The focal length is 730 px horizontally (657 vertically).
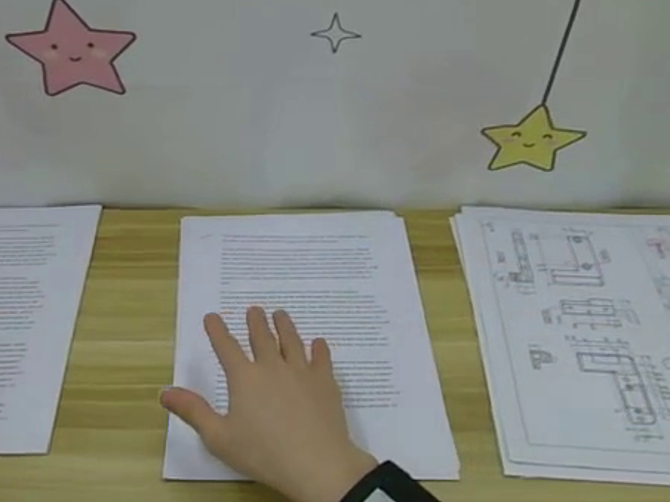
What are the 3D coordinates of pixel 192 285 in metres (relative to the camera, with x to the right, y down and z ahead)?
(-0.130, 0.035, 0.651)

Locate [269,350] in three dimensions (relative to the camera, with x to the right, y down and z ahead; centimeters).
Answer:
(-4.7, 7.8, 51.4)

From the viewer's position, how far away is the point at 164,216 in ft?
2.381

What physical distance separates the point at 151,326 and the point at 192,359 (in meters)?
0.052

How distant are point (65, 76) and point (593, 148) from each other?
0.480 m

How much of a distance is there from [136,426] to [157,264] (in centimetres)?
18.4

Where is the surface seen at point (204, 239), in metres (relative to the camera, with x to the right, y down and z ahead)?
(-0.126, -0.012, 0.692)

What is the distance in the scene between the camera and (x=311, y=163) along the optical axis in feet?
2.369

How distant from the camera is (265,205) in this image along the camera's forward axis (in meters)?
0.770

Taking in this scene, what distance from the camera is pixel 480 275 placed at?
68.5 centimetres

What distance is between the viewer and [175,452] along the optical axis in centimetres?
52.0

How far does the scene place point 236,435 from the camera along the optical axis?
448mm

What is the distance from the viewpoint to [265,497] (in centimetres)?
51.4

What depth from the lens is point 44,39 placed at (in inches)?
22.26

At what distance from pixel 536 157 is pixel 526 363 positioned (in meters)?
0.218

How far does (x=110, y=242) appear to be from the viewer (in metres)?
0.688
